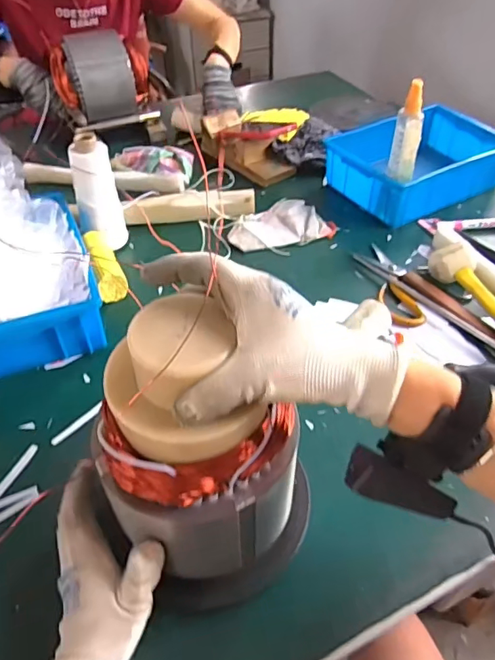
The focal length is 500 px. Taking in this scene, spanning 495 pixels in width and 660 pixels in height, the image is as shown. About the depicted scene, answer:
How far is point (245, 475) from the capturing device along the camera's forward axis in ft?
1.149

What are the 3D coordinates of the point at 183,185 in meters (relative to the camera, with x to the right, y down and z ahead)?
(-0.117, -0.268, 0.935)

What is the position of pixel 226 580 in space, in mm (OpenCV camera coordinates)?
(-18, 218, 436)

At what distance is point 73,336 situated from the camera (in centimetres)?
62.0

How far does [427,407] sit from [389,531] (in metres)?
0.223

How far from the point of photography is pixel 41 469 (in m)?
0.529

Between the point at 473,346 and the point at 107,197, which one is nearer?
the point at 473,346

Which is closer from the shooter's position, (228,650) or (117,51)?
(228,650)

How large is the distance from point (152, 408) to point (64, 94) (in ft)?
2.946

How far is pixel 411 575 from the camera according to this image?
444mm

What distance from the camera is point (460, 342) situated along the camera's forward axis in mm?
647

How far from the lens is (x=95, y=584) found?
378 millimetres

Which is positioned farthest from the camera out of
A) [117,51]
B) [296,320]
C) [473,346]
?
[117,51]

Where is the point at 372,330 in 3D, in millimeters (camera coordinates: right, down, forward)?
(154, 1, 608)

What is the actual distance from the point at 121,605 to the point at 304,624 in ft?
0.514

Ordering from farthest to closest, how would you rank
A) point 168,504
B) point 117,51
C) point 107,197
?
point 117,51
point 107,197
point 168,504

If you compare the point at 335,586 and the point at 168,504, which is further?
the point at 335,586

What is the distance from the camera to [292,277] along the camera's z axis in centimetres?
77.1

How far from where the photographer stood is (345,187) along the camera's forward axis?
35.47 inches

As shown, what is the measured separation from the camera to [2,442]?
55.0 cm

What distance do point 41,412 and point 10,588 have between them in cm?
18.7

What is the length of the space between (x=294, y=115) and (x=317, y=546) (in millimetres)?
981

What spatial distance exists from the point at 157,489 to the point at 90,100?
90.7 centimetres
